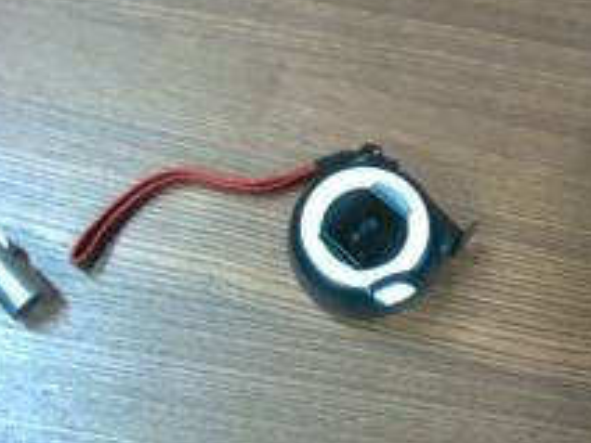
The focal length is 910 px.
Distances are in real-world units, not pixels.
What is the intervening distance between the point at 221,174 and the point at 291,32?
0.070 metres

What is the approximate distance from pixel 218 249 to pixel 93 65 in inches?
3.71

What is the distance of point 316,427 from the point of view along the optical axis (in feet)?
1.089

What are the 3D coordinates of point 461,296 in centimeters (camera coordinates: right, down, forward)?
(6.4, 2.9, 34.5)

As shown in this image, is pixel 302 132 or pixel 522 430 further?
pixel 302 132

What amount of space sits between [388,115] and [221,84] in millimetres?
69

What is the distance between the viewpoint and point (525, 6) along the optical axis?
1.273ft

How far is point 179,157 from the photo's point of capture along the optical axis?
0.371 m

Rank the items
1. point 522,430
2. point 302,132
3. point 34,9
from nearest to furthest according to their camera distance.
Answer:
1. point 522,430
2. point 302,132
3. point 34,9

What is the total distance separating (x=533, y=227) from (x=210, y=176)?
12.9 cm

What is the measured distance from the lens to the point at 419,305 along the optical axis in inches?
13.57

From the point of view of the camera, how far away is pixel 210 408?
0.337 m

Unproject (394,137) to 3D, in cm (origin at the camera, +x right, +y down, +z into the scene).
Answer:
(4.1, -3.4, 37.0)

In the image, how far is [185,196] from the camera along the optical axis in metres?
0.365

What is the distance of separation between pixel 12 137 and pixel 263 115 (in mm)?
96

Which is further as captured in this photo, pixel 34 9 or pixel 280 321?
pixel 34 9

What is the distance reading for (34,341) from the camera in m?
0.349

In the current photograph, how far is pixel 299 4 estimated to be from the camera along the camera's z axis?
1.290ft

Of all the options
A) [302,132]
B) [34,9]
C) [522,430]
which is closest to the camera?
[522,430]

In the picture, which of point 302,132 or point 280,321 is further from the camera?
point 302,132

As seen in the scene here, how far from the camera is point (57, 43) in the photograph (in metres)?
0.391

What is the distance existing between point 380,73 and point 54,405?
178 millimetres

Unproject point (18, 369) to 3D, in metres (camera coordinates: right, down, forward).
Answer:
(-0.096, 0.053, 0.346)
